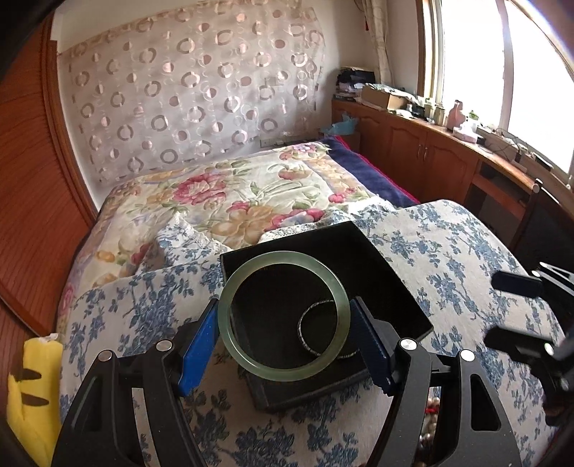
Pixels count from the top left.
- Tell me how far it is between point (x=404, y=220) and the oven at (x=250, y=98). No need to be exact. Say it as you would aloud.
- Not found
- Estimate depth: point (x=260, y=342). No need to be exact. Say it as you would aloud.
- Seventeen centimetres
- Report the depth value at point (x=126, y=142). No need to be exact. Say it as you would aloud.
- One hundred thirty-eight centimetres
